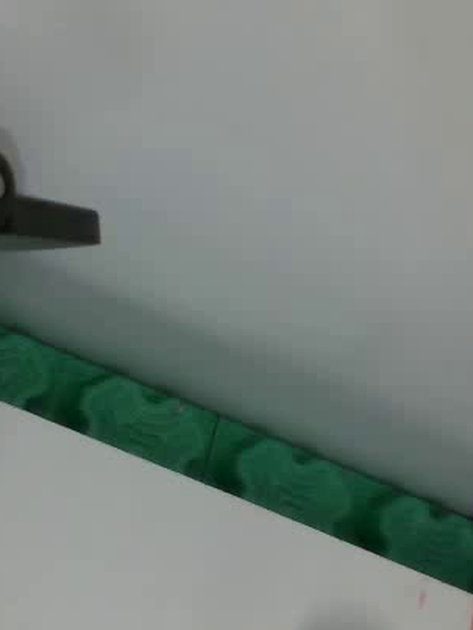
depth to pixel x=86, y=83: 20 inches
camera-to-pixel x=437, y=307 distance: 25 inches
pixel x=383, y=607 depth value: 24 inches
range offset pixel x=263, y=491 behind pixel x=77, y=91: 12 inches
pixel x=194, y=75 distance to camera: 19 inches
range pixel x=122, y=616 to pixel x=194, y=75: 12 inches
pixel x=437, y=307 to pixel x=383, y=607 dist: 8 inches
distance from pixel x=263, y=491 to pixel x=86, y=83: 17 inches
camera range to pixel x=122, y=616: 21 inches
